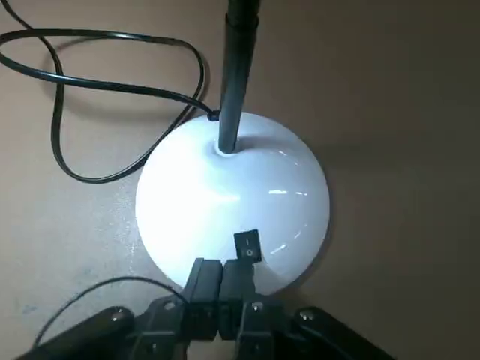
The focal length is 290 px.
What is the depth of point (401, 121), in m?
0.250
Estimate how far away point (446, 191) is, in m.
0.235
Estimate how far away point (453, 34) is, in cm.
28.3
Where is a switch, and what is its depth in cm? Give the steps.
Position in the image: (247, 244)
Edges: (236, 248), (260, 245)
Size in the image = sqrt((260 - 236)^2 + (248 - 245)^2) = 24 px
Actual size: about 1.5 cm
Distance = focal length * actual size / size in the image = 290 * 1.5 / 24 = 18.1 cm
